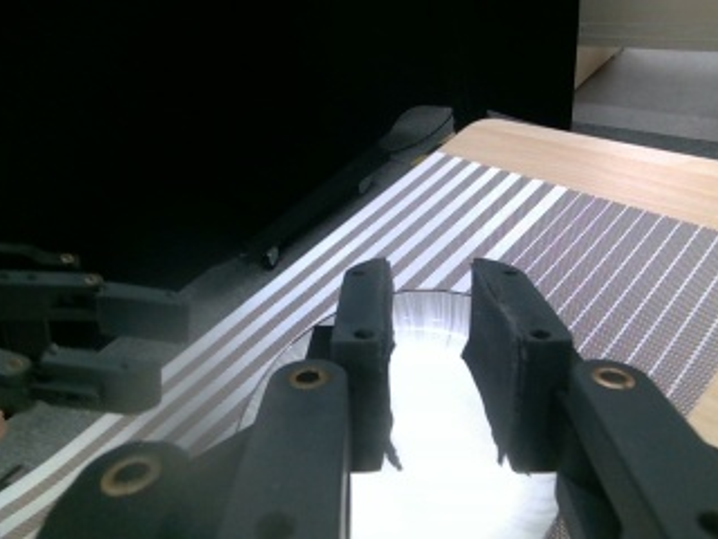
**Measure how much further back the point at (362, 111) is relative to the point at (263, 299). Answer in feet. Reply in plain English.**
Along the optical axis, the point at (362, 111) is offset behind the point at (263, 299) by 3.7 feet.

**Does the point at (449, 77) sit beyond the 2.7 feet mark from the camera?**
Yep

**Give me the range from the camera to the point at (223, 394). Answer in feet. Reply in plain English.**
The point at (223, 394) sits 1.1 feet from the camera.

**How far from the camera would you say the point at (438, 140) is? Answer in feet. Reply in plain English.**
Looking through the camera, the point at (438, 140) is about 5.6 feet away.

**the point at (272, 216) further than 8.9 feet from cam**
Nope

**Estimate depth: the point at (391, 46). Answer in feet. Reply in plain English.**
Along the camera's viewing axis, the point at (391, 46) is 5.0 feet out.

